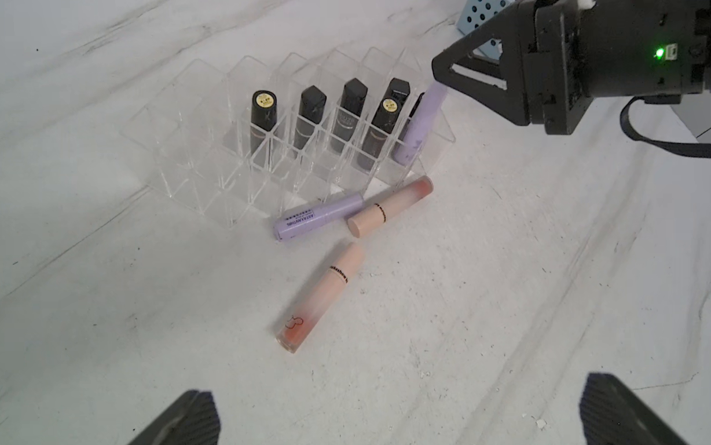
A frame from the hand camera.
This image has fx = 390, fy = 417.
Tell me whether the surface at (145,283) is closer to the camera than the surface at (591,214).
Answer:
yes
Tell me whether the surface at (205,0) is closer to the camera than the surface at (178,196).
Answer:
no
Tell me whether the surface at (1,107) is closer to the camera than the surface at (692,312).
Answer:
yes
